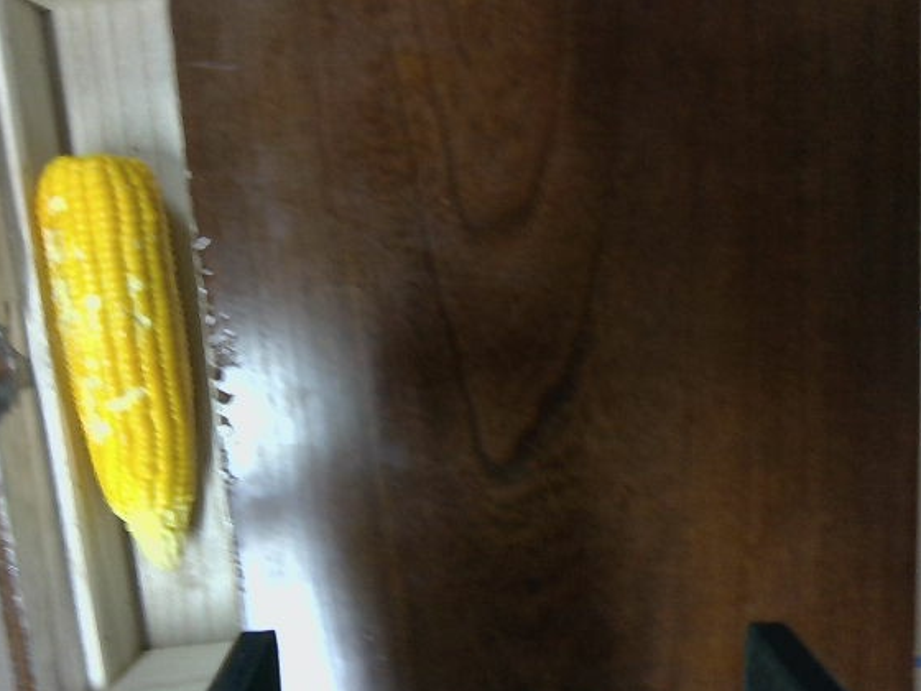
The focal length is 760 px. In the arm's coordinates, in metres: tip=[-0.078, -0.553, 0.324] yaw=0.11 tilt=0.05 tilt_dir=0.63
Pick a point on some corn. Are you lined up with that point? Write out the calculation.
Corn: at (104, 250)
Spot straight below the gripper: (467, 498)
Error right in the picture ≈ -0.140 m
Error up in the picture ≈ 0.095 m
Picture right, in the arm's axes = (cos(yaw), sin(yaw)) = (cos(0.11), sin(0.11)) = (0.994, 0.110)
Picture up, in the arm's axes = (-sin(yaw), cos(yaw)) = (-0.110, 0.994)
Move = error right × picture right + error up × picture up = -0.140 × (0.994, 0.110) + 0.095 × (-0.110, 0.994) = (-0.150, 0.079) m
Target = tip + move = (-0.078, -0.553) + (-0.150, 0.079) = (-0.228, -0.474) m
Distance to move = √((-0.150)² + 0.079²) = 0.170 m
Lined up (within 0.02 m)? 0.170 ≥ 0.02, so no
